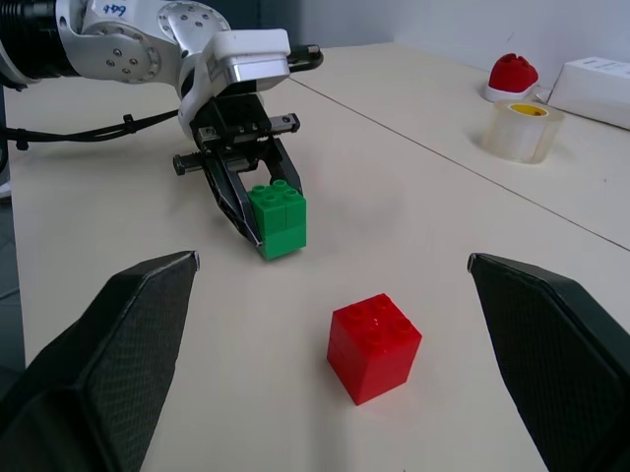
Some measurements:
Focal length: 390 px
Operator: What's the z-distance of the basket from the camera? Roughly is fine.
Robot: No basket in view, so I can't say.
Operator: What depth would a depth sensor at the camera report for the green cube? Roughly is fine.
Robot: The green cube sits about 25 centimeters away.
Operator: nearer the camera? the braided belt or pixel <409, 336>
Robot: I don't see any braided belt in this image.
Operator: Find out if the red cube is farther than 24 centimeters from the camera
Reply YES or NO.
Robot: NO
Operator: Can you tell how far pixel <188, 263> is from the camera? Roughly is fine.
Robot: Roughly 9 centimeters from the viewpoint.
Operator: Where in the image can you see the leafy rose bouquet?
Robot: The camera can't see the leafy rose bouquet from here.
